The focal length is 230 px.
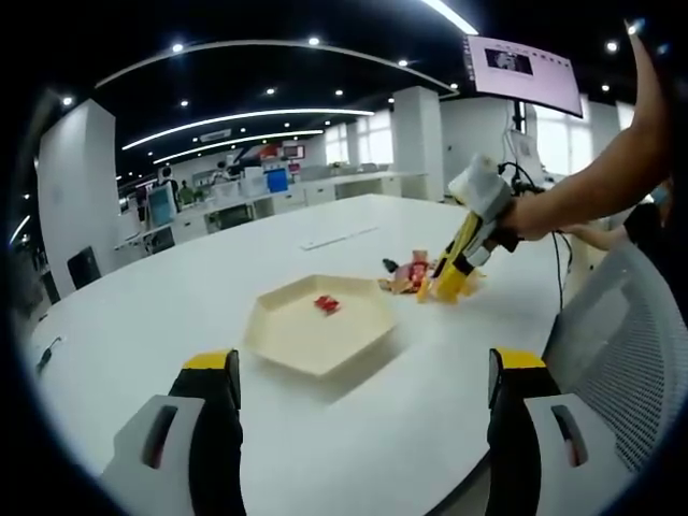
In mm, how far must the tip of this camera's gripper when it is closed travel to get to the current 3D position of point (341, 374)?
143

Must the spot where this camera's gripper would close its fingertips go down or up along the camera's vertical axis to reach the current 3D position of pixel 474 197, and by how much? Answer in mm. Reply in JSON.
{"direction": "up", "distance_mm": 128}

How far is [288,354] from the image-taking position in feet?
0.857

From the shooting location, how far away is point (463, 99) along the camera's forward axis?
3.815m

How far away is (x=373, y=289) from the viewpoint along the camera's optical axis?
357 mm

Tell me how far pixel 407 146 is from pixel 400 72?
1.648 meters

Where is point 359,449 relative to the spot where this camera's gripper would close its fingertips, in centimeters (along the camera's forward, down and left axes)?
(2.3, 12.3, -0.2)

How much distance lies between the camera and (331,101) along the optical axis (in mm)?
4641

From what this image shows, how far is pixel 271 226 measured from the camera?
0.916 meters

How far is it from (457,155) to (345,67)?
3038mm

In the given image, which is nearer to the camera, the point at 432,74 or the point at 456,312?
the point at 456,312

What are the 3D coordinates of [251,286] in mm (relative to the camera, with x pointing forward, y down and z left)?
(443, 66, 232)

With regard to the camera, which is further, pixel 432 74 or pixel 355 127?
pixel 355 127

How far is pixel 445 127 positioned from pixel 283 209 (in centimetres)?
426.2

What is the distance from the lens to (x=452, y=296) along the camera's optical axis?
0.339m

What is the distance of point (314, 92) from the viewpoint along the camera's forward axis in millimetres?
4038

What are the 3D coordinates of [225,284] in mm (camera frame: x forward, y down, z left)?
(458, 67, 312)

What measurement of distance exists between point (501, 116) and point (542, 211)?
16.108 feet

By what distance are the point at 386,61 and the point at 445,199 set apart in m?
3.200

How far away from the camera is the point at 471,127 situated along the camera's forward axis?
12.948 ft

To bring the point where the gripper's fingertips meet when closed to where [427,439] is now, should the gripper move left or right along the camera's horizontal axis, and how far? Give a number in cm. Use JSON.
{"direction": "right", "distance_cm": 6.4}

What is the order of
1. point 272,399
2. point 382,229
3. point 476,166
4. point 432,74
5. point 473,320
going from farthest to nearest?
point 432,74 → point 382,229 → point 473,320 → point 476,166 → point 272,399

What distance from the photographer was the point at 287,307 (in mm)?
357

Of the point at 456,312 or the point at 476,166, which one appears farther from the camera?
the point at 456,312

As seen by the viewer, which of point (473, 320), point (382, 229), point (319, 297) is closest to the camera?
point (473, 320)

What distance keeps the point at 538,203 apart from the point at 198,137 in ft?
23.113

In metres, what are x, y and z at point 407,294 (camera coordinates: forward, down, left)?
(0.383, 0.067, -0.083)
